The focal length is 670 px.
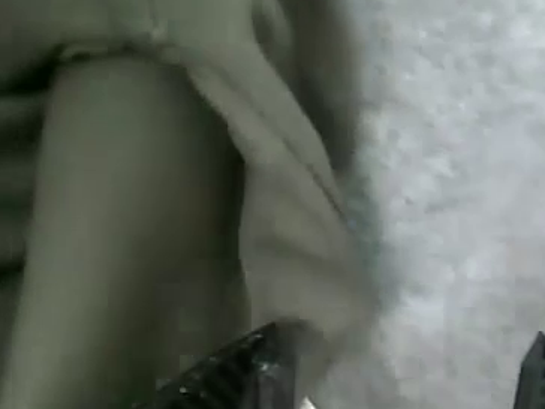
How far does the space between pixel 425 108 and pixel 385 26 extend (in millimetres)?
19

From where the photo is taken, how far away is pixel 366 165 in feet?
0.467

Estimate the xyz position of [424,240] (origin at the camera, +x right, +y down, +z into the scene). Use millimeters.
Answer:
(33, 8, 146)

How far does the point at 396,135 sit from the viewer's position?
5.57 inches

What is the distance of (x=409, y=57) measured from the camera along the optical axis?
13.9 cm

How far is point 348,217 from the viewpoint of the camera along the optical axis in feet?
0.473

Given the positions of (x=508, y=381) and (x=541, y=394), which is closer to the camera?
(x=541, y=394)

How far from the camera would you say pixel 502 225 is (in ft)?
0.478

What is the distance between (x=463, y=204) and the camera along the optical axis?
0.474 ft

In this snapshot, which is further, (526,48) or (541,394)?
(526,48)

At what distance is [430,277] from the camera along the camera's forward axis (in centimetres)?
14.7

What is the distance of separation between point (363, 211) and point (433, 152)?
2.0cm

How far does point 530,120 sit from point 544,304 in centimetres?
4.2

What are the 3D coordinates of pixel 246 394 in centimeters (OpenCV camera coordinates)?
(-0.4, 3.2, 11.2)

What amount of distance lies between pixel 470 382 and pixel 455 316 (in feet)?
0.055

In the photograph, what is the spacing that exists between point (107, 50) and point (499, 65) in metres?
0.078

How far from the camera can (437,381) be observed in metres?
0.152

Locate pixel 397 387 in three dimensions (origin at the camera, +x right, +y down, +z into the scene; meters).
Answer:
(0.029, 0.042, 0.152)

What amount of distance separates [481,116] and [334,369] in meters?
0.065

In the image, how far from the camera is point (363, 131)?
141 mm

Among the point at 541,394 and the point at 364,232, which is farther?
the point at 364,232
